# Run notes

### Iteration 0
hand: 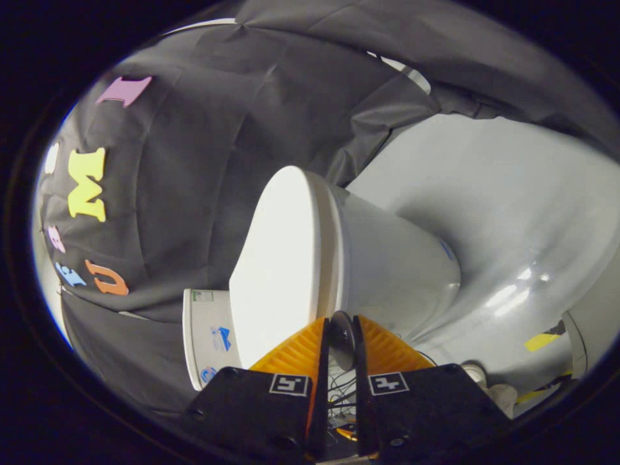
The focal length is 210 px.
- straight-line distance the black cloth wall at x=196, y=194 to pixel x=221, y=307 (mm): 563

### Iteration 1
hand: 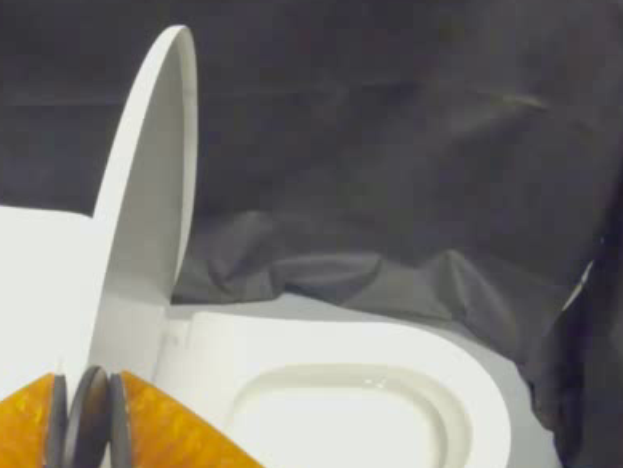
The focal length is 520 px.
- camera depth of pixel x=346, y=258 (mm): 1297
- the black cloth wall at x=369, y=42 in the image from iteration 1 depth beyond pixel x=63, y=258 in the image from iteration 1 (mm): 398
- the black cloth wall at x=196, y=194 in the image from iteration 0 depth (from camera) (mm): 798
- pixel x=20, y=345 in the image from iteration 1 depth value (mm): 361
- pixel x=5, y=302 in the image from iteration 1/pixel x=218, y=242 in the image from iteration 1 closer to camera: pixel x=5, y=302 in the image from iteration 1
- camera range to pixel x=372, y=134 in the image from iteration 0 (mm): 755
